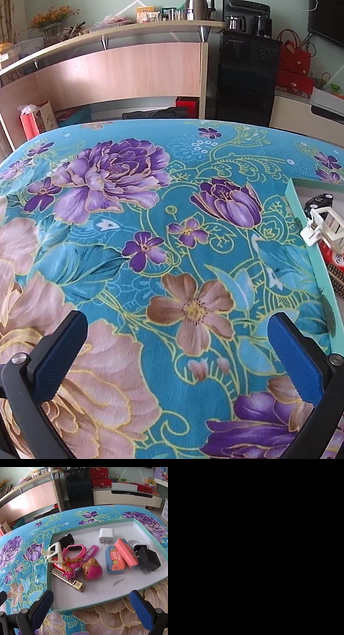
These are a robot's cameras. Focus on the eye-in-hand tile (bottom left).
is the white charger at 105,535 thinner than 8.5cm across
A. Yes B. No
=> A.
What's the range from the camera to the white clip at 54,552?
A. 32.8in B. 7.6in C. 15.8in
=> B.
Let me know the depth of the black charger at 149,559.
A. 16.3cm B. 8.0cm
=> A.
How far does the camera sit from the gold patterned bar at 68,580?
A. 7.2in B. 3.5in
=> A.
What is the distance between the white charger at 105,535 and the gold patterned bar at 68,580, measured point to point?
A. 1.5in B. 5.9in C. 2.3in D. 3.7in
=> B.
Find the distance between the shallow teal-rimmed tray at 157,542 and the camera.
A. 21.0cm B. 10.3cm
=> A.
